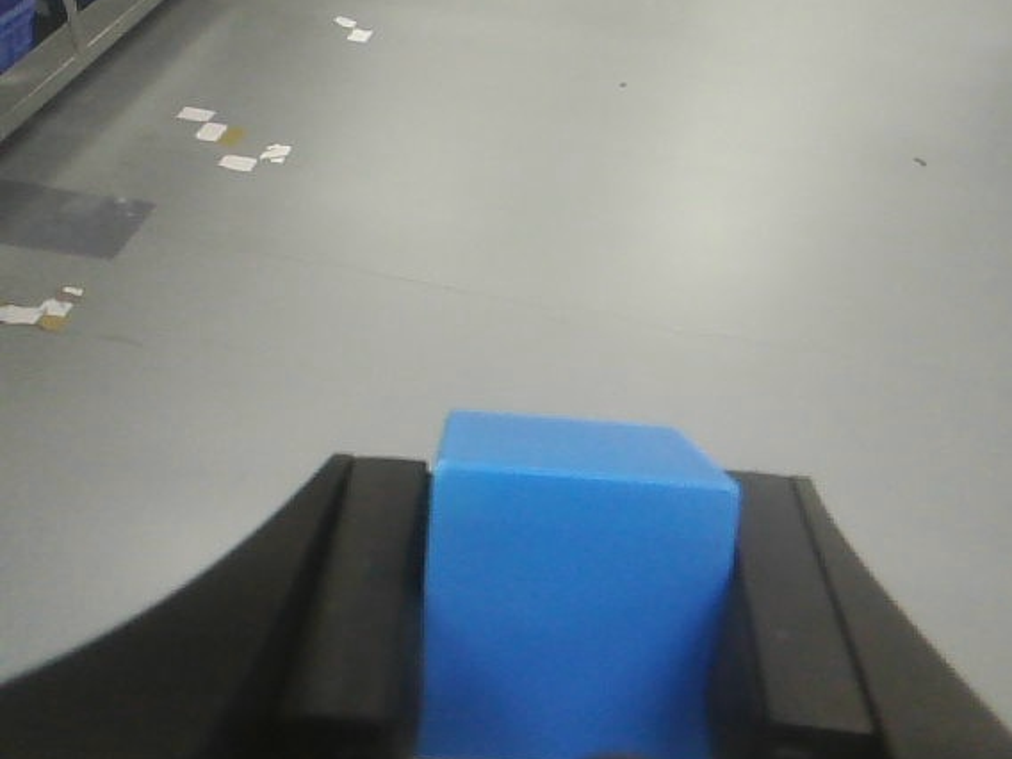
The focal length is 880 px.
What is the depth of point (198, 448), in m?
1.223
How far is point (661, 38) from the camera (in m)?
2.546
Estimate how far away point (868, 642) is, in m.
0.088
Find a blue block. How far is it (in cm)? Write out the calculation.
Position in the image: (583, 537)
Endpoints: (426, 583), (720, 604)
Size in pixels = sqrt((720 - 426)^2 + (604 - 583)^2) = 295 px
Physical size ≈ 3.5 cm
Distance = focal length * physical size / size in pixels = 880 * 3.5 / 295 = 10.4 cm
